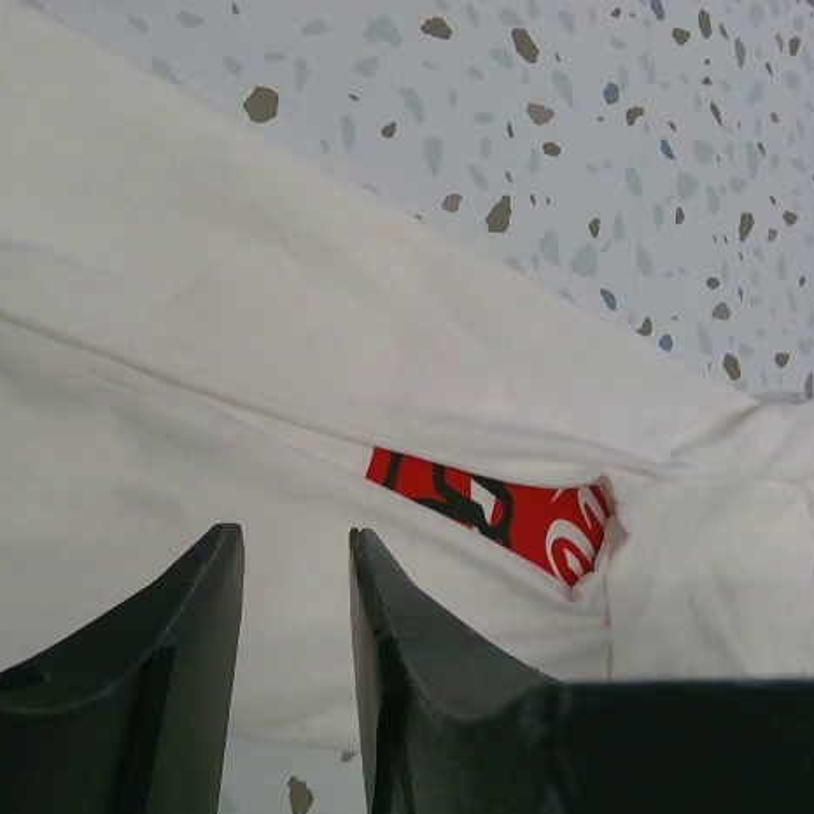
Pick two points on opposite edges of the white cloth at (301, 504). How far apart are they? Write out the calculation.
Physical span: about 25.1 cm
Edges: (270, 737), (346, 184)
Apparent span = sqrt((346 - 270)^2 + (737 - 184)^2) = 558 px
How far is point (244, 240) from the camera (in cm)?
29.5
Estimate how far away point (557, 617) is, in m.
0.374
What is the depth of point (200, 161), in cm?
28.7
